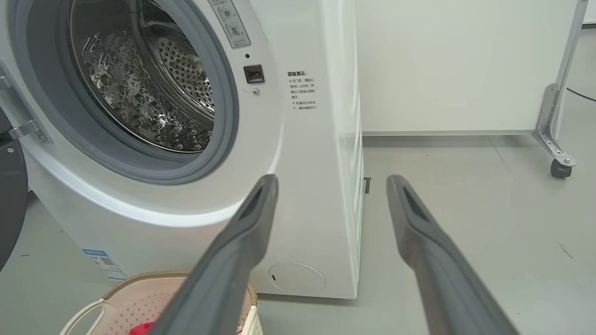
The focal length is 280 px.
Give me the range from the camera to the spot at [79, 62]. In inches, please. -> 18.1 inches
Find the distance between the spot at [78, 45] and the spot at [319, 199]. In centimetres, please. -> 45.4 centimetres
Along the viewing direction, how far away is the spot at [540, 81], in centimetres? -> 72.2 centimetres
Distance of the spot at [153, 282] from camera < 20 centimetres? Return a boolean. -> false
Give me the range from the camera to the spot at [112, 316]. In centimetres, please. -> 45.3 centimetres
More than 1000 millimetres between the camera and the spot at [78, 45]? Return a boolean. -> false
